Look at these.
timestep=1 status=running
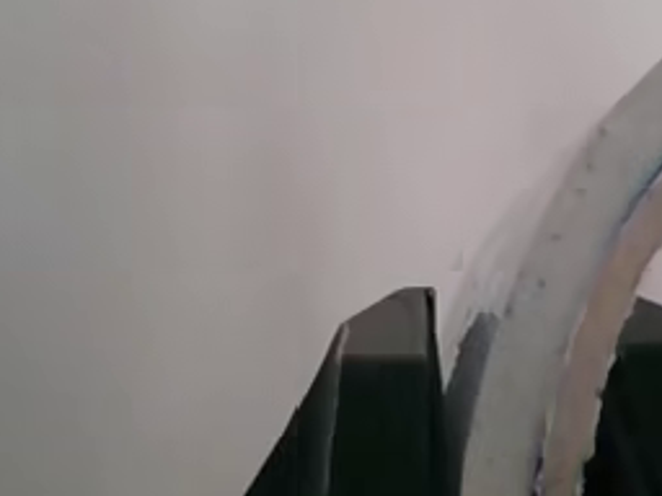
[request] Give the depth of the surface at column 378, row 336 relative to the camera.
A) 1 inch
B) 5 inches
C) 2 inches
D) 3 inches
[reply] D
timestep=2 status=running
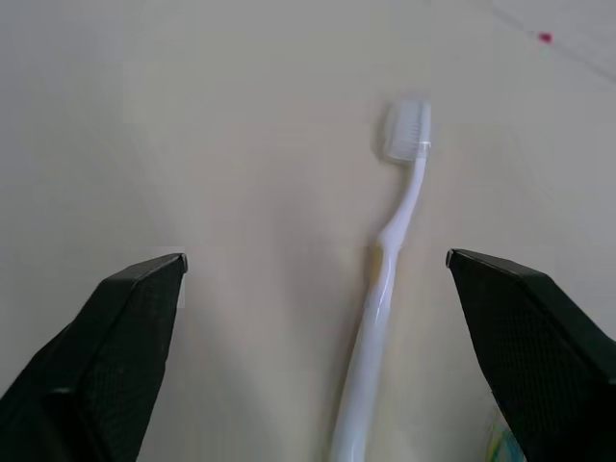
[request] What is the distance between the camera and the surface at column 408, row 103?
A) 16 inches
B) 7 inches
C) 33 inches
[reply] B
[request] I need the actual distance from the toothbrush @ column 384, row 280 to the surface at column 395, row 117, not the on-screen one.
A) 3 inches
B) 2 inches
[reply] A
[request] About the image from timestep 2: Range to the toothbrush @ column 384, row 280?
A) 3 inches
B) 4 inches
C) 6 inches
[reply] C
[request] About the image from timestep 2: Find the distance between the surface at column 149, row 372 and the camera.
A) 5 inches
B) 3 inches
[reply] B
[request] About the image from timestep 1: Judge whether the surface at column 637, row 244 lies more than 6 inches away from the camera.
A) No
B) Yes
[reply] A
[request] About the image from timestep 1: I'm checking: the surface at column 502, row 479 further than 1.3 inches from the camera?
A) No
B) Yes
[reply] B
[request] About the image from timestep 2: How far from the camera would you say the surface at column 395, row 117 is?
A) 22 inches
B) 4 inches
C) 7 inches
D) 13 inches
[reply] C
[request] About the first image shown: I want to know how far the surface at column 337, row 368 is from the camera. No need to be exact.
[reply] 3 inches.
